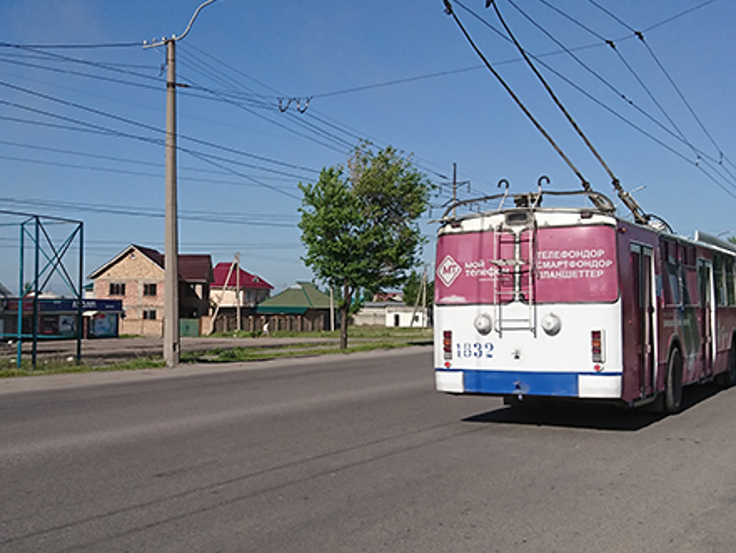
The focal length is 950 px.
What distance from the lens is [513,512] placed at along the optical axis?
25.5 feet

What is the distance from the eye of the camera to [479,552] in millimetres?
6480

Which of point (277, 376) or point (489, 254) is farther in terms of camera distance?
point (277, 376)

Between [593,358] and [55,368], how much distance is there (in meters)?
18.2

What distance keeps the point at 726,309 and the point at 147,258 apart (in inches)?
2440

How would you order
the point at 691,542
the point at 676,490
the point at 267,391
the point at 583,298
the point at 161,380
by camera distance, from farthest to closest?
the point at 161,380 > the point at 267,391 > the point at 583,298 > the point at 676,490 > the point at 691,542

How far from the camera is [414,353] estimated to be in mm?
39619

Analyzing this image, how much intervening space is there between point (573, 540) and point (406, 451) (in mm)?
4060

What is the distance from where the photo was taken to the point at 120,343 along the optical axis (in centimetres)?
5013

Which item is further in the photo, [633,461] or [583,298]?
[583,298]

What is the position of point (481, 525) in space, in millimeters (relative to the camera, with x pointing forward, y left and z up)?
(7261, -851, -1885)

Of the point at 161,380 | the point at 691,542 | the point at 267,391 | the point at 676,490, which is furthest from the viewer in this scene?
the point at 161,380

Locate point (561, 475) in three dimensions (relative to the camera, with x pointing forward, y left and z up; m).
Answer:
(9.53, -1.90, -1.96)

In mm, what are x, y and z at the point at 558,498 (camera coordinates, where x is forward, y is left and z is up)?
(8357, -1634, -1924)

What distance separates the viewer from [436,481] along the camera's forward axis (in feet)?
29.5

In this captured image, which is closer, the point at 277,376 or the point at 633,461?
the point at 633,461

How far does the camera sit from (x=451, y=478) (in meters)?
9.18

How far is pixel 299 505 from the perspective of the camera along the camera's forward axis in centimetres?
777

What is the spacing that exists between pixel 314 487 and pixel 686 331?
9.38 m

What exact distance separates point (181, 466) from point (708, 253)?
12.3 meters

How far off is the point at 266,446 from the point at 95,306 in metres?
36.6

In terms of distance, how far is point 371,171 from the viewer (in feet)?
142

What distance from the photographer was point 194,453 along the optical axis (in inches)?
410
